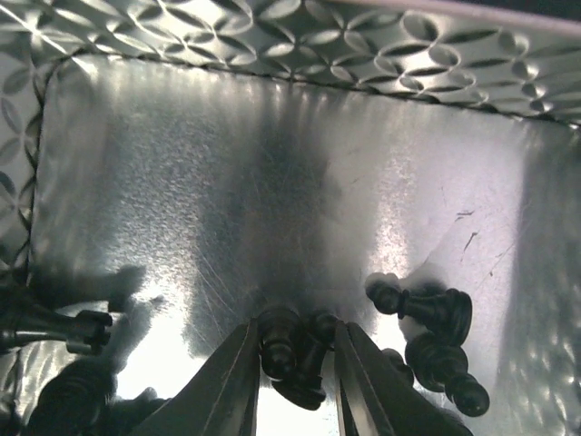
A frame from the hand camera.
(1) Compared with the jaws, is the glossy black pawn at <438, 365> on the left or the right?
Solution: right
